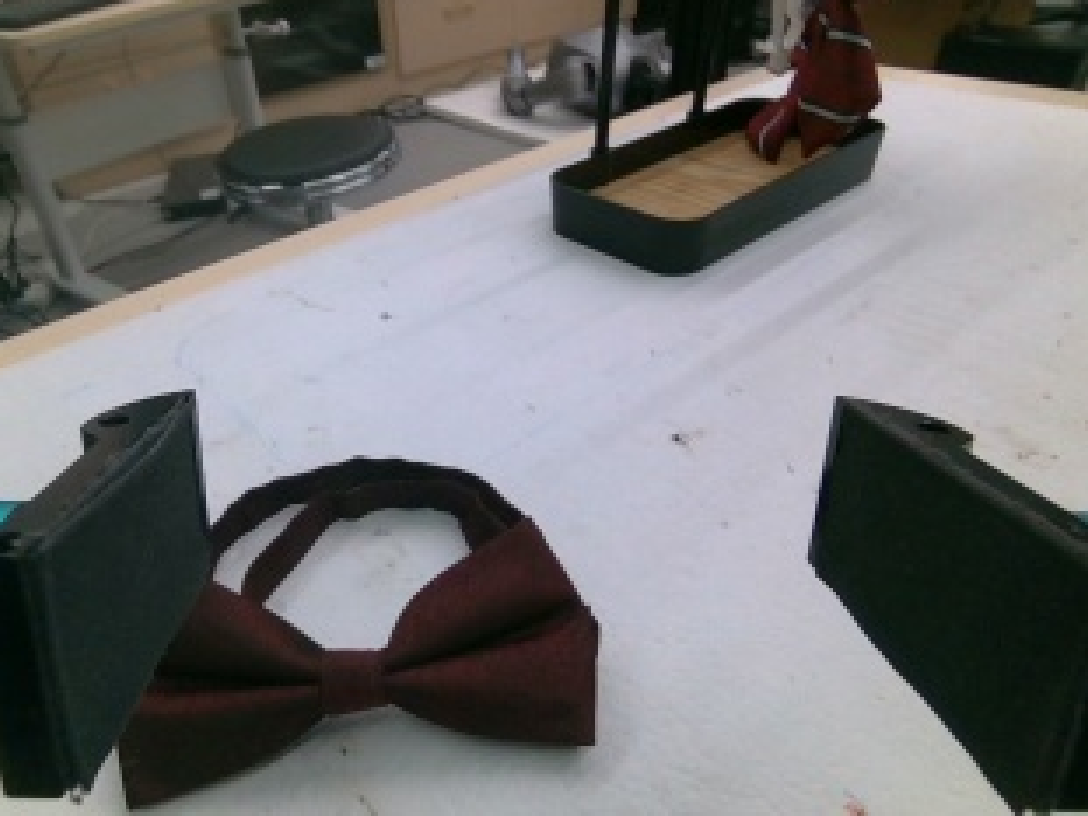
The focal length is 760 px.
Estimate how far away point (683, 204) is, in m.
0.425
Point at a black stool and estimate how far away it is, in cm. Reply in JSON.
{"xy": [306, 159], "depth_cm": 123.1}
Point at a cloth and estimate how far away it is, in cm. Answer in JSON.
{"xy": [481, 667], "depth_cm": 18.8}
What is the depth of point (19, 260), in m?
1.884
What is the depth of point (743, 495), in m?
0.255
